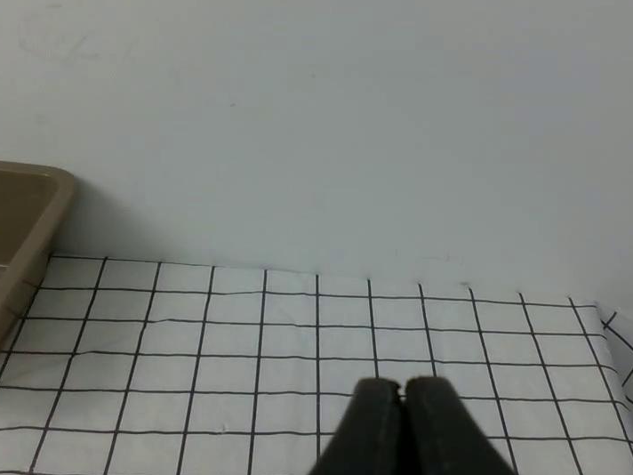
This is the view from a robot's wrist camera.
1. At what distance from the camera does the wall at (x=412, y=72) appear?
63.6 cm
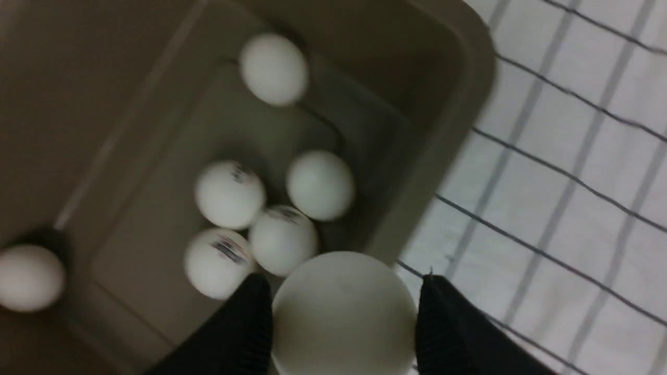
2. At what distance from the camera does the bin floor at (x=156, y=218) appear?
29.5 cm
